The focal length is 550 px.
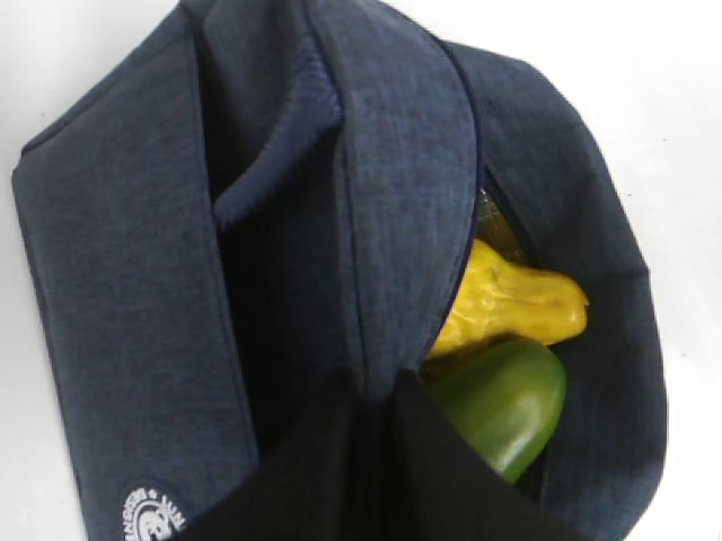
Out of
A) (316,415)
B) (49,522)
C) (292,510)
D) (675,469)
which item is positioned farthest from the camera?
(675,469)

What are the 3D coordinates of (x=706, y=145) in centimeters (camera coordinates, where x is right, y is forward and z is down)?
(27.1, 43.9, -8.3)

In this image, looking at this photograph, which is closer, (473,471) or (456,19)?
(473,471)

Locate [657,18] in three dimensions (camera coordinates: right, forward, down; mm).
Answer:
(235, 444, -186)

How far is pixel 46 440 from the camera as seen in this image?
26.7 centimetres

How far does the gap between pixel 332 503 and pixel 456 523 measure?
0.02m

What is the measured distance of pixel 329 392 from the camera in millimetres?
103

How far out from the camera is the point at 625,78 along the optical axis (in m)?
0.43

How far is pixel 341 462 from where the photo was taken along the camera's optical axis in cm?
8.0

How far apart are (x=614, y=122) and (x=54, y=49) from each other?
374 millimetres

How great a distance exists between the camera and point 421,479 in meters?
0.08

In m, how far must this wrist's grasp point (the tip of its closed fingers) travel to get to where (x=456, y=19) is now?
0.34

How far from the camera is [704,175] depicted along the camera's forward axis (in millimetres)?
433

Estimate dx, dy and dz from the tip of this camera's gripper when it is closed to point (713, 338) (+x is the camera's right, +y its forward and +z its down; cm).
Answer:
(25.4, 28.6, 3.1)

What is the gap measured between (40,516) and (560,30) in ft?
1.44

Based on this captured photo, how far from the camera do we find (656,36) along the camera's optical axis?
442 millimetres

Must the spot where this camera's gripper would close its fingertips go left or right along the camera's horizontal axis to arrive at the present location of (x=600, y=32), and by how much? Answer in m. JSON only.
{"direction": "right", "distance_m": 0.179}

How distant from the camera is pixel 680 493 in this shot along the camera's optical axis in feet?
1.22

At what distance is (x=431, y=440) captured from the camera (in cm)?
8.7

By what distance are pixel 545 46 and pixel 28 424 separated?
400mm

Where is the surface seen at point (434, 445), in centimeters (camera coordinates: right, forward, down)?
(1.1, 8.6, 3.0)

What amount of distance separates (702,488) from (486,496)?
0.39 meters

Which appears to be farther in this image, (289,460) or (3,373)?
(3,373)

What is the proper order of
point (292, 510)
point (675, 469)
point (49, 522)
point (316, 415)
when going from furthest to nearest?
point (675, 469)
point (49, 522)
point (316, 415)
point (292, 510)

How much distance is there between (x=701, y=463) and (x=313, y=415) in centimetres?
38.9

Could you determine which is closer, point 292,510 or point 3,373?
point 292,510

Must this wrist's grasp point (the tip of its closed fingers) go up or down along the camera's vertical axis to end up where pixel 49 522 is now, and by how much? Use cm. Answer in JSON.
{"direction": "down", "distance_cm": 9.5}
